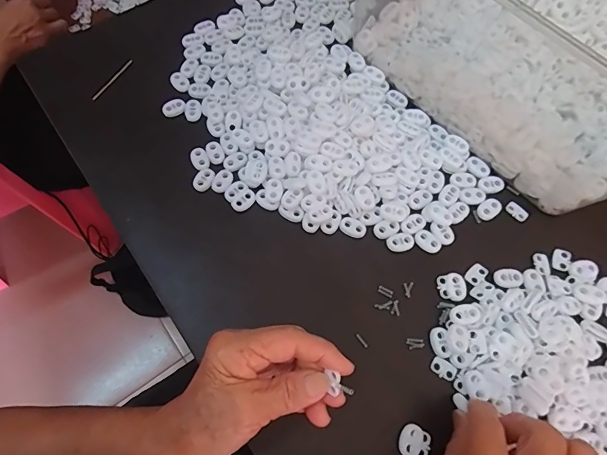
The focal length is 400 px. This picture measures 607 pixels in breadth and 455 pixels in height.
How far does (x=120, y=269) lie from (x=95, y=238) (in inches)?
4.26

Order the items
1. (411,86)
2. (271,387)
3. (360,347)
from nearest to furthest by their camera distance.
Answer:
(271,387) < (360,347) < (411,86)

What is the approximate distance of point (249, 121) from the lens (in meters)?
0.370

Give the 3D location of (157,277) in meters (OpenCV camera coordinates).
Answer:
(-0.119, 0.040, 0.317)

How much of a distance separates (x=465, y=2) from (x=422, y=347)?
0.336 metres

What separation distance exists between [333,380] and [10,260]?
3.603 ft

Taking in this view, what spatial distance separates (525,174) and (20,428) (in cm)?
45.4

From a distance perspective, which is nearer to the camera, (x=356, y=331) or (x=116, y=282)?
(x=356, y=331)

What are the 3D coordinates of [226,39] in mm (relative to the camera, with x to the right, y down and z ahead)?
(-80, -194, 411)

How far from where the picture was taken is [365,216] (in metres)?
0.352

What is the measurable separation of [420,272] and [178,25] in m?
0.336

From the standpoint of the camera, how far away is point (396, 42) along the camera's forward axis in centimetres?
42.2

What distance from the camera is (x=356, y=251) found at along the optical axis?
0.348m

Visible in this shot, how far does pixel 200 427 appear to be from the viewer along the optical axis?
0.760 ft

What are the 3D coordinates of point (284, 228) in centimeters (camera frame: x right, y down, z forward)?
(-1.7, 0.1, 34.6)

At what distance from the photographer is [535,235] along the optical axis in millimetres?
369

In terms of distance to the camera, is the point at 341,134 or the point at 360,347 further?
the point at 341,134

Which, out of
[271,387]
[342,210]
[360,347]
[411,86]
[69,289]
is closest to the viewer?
[271,387]

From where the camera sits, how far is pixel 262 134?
356 mm

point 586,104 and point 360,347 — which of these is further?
point 586,104

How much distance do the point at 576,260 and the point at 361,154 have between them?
0.649ft

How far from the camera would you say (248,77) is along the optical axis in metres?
0.391

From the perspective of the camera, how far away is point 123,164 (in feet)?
1.160
